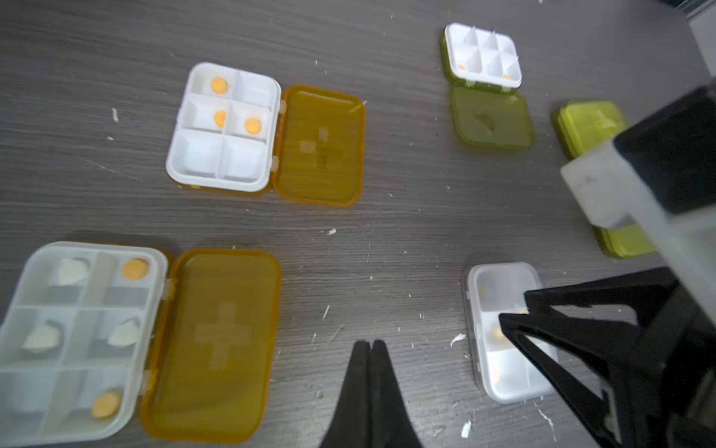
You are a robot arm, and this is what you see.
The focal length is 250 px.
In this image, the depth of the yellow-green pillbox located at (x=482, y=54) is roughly 29 centimeters.
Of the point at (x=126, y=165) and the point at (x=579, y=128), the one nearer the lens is the point at (x=126, y=165).
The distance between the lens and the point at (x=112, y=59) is 19 centimeters.
